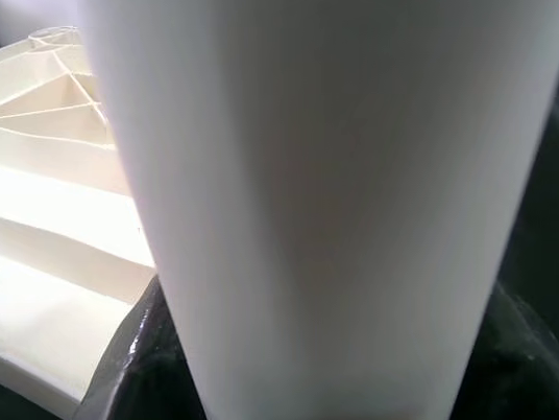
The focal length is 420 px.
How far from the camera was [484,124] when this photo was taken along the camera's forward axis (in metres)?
0.05

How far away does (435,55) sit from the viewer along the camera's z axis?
4.3cm

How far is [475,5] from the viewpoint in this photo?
4.1cm

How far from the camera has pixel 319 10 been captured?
0.133 feet

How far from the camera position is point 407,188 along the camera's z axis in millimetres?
49

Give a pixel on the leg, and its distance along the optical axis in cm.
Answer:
(325,202), 5.0 cm

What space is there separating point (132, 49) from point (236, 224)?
24 mm

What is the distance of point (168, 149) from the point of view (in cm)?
5.2

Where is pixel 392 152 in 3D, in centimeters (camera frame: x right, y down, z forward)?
(1.3, -0.6, 4.7)

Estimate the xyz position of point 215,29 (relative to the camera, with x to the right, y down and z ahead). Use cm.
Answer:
(-0.7, -1.8, 4.3)

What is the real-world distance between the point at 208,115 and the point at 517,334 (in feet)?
0.17

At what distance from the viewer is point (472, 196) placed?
52 millimetres

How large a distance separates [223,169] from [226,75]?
11mm

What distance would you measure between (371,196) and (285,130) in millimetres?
13

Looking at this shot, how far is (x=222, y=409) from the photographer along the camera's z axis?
0.193ft
